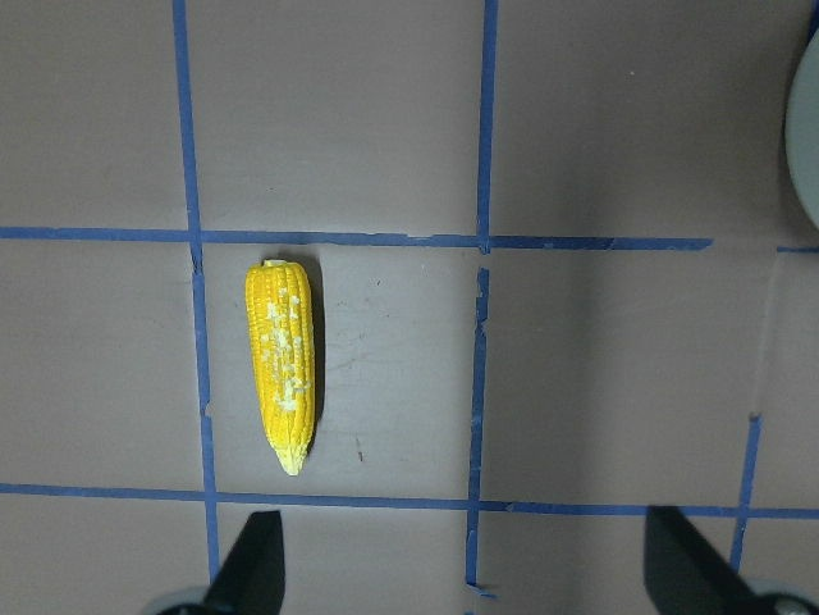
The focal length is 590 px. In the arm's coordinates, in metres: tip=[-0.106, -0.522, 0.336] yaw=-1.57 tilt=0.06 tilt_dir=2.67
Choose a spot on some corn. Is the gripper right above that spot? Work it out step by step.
Corn: pixel (277, 287)
Spot straight below the gripper: (442, 310)
Offset right in the image ≈ -0.125 m
Offset up in the image ≈ 0.027 m
Image right, in the arm's axes = (cos(yaw), sin(yaw)) = (cos(-1.57), sin(-1.57)) = (0.001, -1.000)
Image up, in the arm's axes = (-sin(yaw), cos(yaw)) = (1.000, 0.001)
Move = offset right · image right + offset up · image up = -0.125 · (0.001, -1.000) + 0.027 · (1.000, 0.001) = (0.027, 0.125) m
Goal = tip + move = (-0.106, -0.522) + (0.027, 0.125) = (-0.079, -0.397) m
Distance to move = √(0.027² + 0.125²) = 0.128 m
Lined up (within 0.02 m)? 0.128 ≥ 0.02, so no
